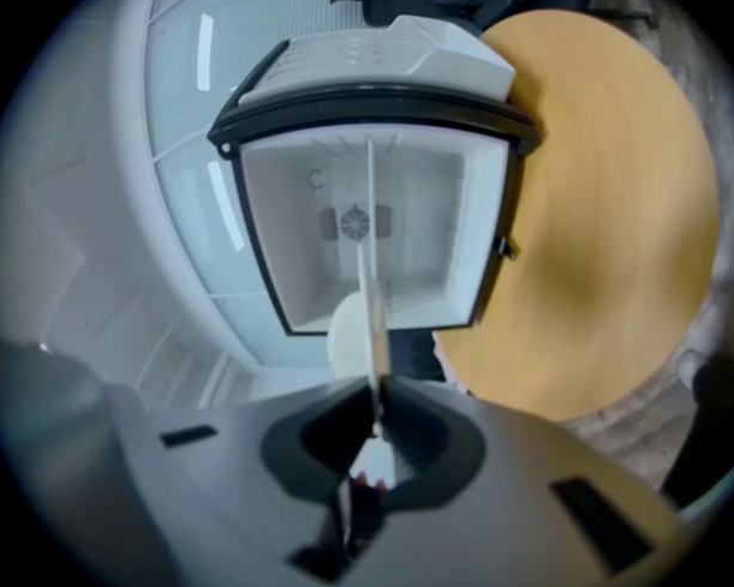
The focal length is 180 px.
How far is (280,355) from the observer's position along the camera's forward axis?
1.78m

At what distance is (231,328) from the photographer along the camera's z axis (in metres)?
1.52

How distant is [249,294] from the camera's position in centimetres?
125.8

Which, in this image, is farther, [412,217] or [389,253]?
[389,253]

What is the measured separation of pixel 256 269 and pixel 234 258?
0.17m

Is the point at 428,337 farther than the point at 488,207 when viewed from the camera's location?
Yes

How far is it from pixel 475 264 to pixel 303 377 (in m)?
2.10

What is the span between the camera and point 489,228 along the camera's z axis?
0.880 ft

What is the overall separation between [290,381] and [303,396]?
7.369ft

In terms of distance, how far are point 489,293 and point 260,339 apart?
187.4 centimetres

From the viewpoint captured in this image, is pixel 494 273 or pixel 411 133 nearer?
pixel 411 133

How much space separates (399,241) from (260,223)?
34.2cm

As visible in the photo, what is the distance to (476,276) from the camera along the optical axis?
0.33 meters

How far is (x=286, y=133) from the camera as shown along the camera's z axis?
187mm

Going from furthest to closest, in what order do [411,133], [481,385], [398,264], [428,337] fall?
[428,337] > [398,264] > [481,385] > [411,133]

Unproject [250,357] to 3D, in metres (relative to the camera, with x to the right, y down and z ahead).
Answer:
(-1.336, 0.729, 1.826)

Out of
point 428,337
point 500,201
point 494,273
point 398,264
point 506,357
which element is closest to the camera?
point 500,201

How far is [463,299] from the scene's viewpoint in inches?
15.07

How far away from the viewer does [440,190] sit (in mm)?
393

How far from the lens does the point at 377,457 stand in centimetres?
146.1

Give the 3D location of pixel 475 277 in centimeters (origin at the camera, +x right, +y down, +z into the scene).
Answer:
(22.0, -3.2, 33.2)

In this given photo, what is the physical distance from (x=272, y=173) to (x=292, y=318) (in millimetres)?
295

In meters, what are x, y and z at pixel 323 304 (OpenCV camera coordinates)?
(-0.111, 0.028, 0.458)
